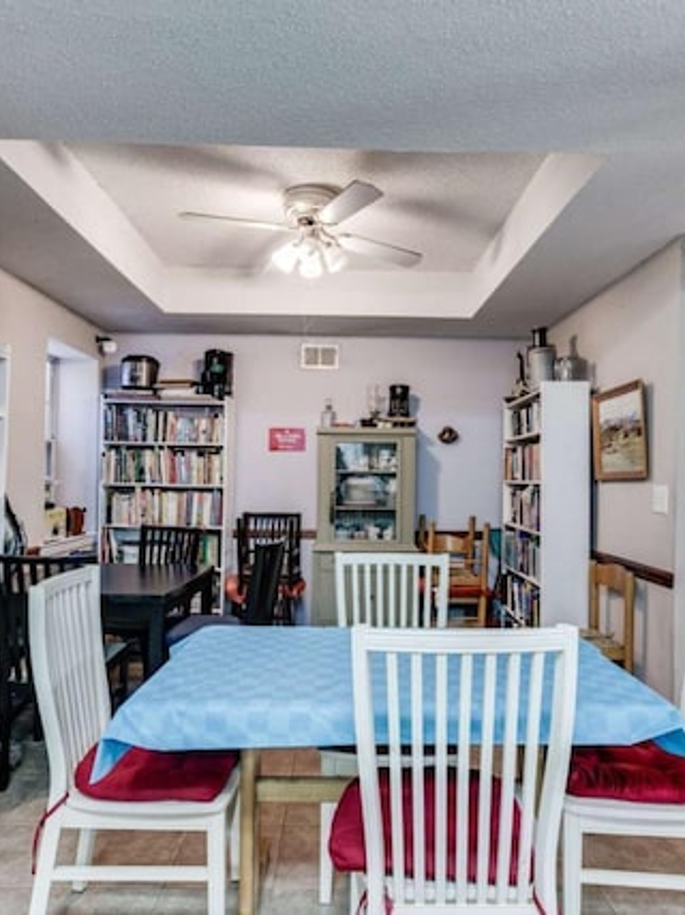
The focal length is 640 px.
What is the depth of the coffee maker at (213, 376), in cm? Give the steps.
Opposite edges: (216, 348), (216, 398)
True size ≈ 37.6 cm
Size in pixels = 398 − 348 = 50 px
Distance from the camera = focal length × true size ÷ size in pixels = 640 × 37.6 ÷ 50 = 481.3 cm
